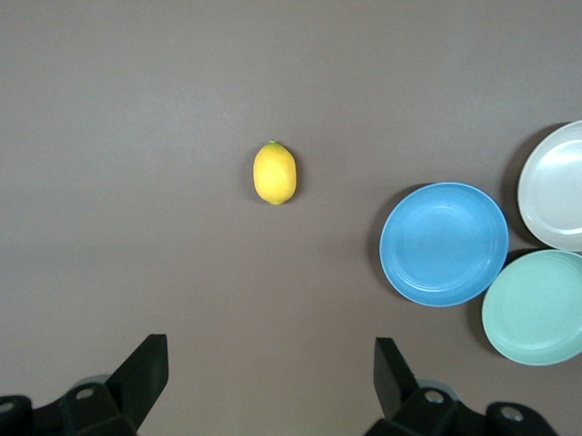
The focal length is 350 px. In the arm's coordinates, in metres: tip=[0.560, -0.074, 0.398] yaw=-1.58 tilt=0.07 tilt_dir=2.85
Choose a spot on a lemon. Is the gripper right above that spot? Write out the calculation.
Lemon: at (274, 168)
Going straight down, the gripper lands at: (292, 221)
Gap right in the image ~ -0.023 m
Gap up in the image ~ 0.084 m
Image right, in the arm's axes = (cos(yaw), sin(yaw)) = (cos(-1.58), sin(-1.58)) = (-0.009, -1.000)
Image up, in the arm's axes = (-sin(yaw), cos(yaw)) = (1.000, -0.009)
Move = gap right * image right + gap up * image up = -0.023 * (-0.009, -1.000) + 0.084 * (1.000, -0.009) = (0.084, 0.022) m
Goal = tip + move = (0.560, -0.074) + (0.084, 0.022) = (0.644, -0.052) m
Distance to move = sqrt(0.084**2 + 0.022**2) = 0.087 m
Lined up (within 0.02 m)? 0.087 >= 0.02, so no
